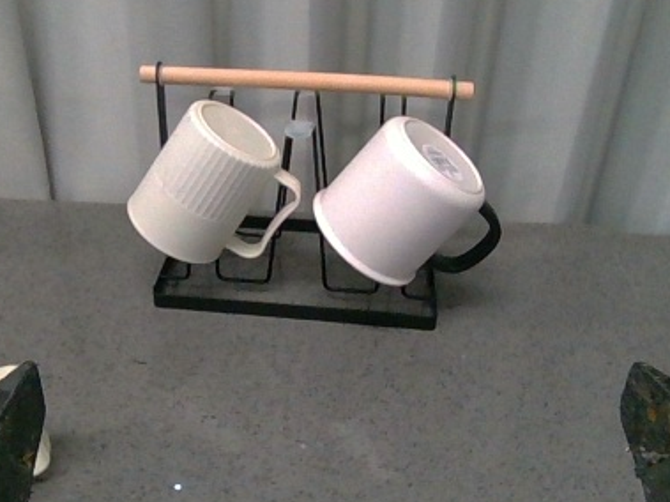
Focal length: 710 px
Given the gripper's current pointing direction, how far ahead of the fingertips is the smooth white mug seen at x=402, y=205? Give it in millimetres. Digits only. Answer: 331
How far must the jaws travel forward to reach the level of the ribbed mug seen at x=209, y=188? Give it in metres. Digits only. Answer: 0.359
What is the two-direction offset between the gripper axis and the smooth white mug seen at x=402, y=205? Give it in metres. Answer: 0.084 right and 0.153 down
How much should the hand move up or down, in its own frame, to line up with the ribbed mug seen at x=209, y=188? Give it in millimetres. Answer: 155 down
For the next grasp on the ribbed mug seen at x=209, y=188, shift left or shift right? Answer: left
